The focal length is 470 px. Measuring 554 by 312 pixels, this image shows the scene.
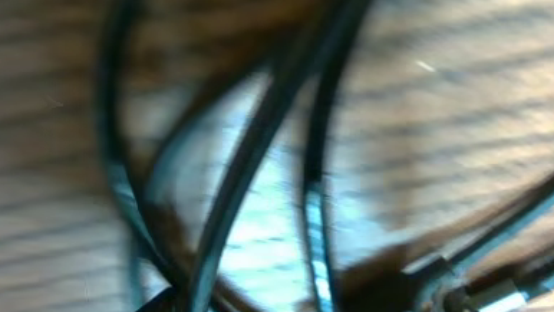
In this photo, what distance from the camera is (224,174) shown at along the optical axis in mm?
92

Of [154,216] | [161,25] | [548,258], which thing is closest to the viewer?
[161,25]

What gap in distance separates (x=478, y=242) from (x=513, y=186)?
0.017 meters

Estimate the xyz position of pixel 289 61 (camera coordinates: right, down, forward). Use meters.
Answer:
(0.002, -0.016, 0.080)

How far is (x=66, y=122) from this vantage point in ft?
0.273

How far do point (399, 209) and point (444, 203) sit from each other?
10 millimetres

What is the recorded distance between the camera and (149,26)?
7.5 cm

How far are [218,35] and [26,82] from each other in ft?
0.106

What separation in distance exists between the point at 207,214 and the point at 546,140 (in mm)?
73

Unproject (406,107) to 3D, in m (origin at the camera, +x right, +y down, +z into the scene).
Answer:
(0.025, -0.009, 0.088)

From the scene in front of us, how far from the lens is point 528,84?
0.286ft

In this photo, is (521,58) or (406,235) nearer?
(521,58)

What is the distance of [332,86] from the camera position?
8.4 cm

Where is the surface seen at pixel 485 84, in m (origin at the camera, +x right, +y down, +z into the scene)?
(0.040, -0.014, 0.086)

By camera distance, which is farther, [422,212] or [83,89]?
[422,212]

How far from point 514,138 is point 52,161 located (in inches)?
3.57

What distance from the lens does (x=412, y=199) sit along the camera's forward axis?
101mm

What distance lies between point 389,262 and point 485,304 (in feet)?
0.103

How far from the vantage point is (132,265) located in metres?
0.103

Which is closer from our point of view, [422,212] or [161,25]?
[161,25]

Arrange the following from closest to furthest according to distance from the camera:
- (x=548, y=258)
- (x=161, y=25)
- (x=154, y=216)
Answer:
1. (x=161, y=25)
2. (x=154, y=216)
3. (x=548, y=258)

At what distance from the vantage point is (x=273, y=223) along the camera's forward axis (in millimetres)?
100

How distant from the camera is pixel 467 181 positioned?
0.326ft
